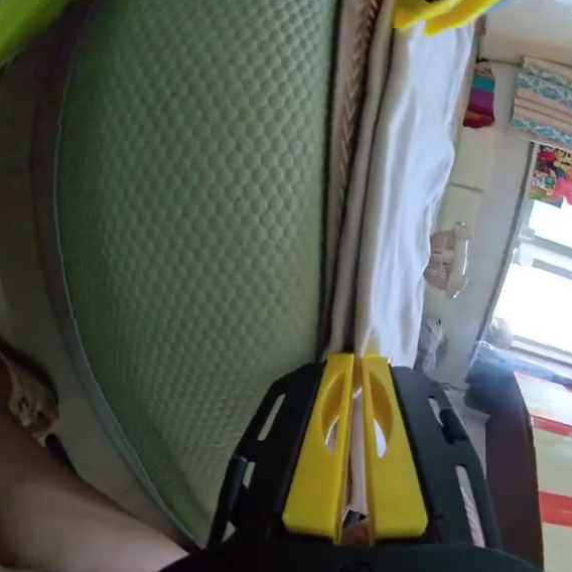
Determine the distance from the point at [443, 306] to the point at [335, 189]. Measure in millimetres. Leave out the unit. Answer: 2364
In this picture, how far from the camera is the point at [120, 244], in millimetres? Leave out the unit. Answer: 160
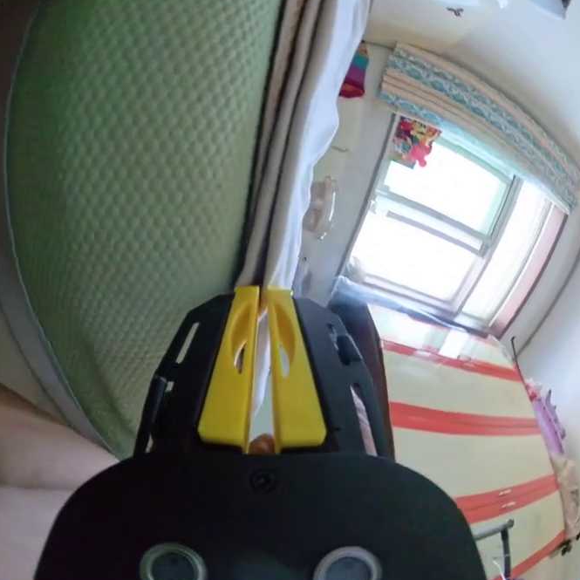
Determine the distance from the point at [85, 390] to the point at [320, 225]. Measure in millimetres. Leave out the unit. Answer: 1229
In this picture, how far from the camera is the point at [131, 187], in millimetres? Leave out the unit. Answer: 123
